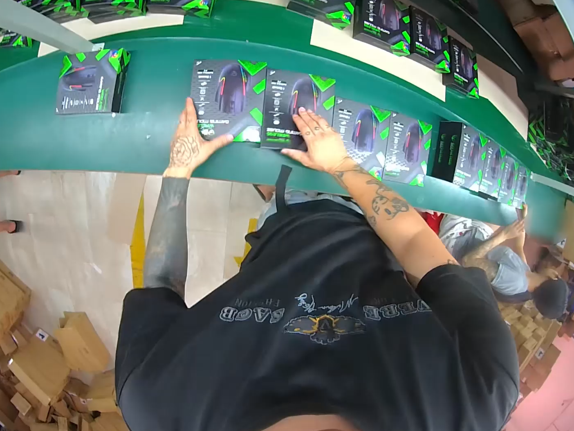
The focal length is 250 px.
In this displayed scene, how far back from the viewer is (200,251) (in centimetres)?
138.1

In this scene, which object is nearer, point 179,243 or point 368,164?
point 179,243

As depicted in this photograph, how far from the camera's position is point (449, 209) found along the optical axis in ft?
2.577

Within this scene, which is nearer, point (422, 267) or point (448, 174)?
point (422, 267)

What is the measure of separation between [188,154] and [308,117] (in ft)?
0.845

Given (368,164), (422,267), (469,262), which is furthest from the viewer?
(469,262)

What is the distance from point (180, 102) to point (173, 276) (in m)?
0.384

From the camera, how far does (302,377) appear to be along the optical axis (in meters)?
0.181

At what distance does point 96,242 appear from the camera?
3.878 feet

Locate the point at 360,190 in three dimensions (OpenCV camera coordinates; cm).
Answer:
(13.7, -4.7, 45.0)

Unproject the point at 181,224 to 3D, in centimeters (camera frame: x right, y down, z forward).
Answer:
(-19.2, 1.6, 42.9)

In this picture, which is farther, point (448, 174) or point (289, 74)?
point (448, 174)

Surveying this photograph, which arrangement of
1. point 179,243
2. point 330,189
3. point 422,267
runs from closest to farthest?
1. point 422,267
2. point 179,243
3. point 330,189

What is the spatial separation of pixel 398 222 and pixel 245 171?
352 millimetres

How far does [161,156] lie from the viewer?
20.79 inches

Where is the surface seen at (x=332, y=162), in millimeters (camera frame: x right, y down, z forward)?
(95, -108, 500)

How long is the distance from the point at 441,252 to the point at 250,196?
3.201 ft

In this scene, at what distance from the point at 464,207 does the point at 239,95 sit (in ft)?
2.845

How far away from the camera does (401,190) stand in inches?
27.09

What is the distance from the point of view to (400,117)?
0.575 m

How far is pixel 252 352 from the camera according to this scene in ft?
0.677

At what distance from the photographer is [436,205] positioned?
758 mm

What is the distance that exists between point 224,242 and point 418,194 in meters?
1.004
